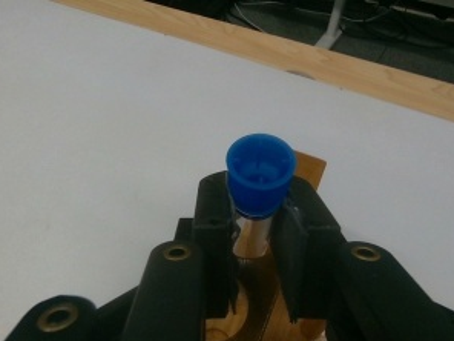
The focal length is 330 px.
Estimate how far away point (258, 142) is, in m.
0.081
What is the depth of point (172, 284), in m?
0.060
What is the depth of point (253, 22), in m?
1.700
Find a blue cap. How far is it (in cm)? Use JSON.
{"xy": [261, 157], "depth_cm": 8.3}
